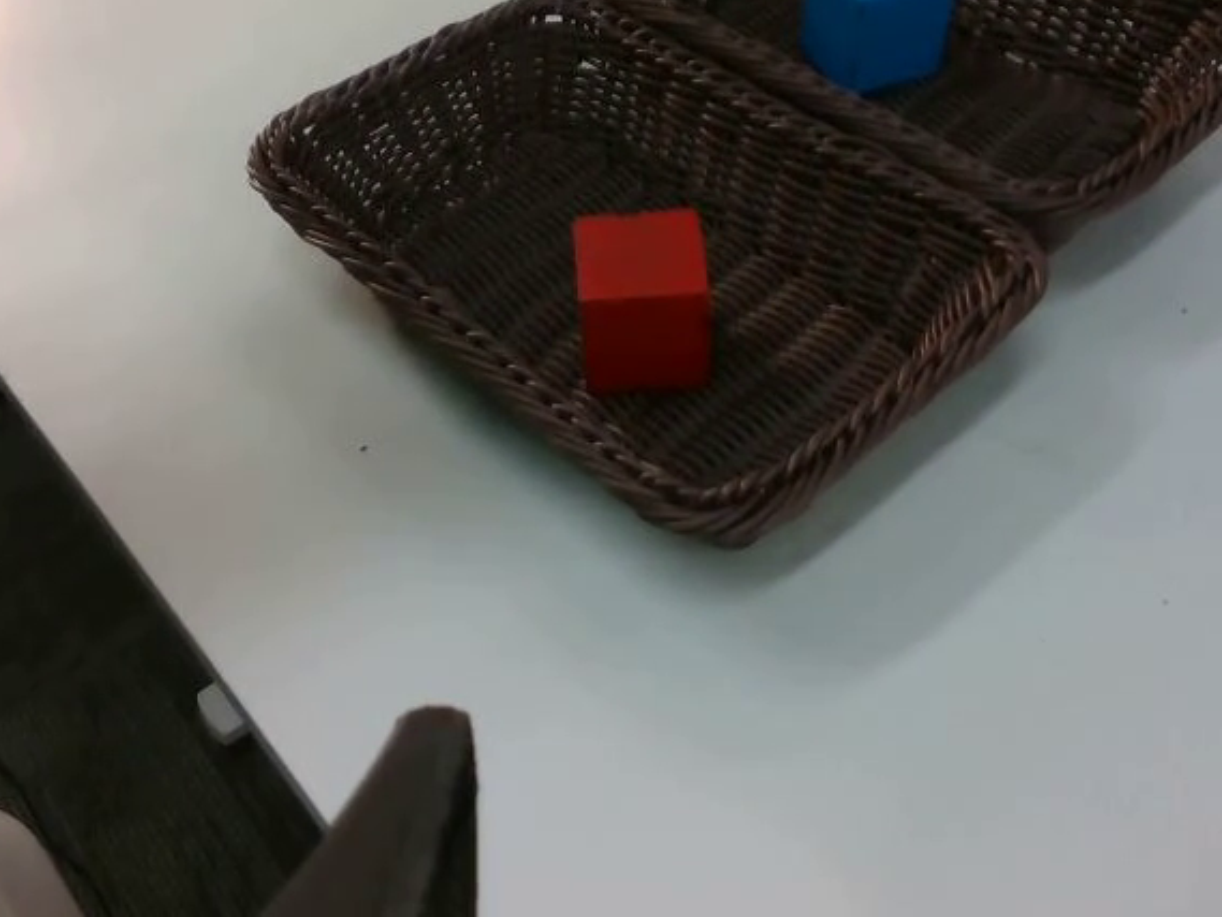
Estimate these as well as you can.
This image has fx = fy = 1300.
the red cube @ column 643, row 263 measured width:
0.047 m
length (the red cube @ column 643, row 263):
0.067 m
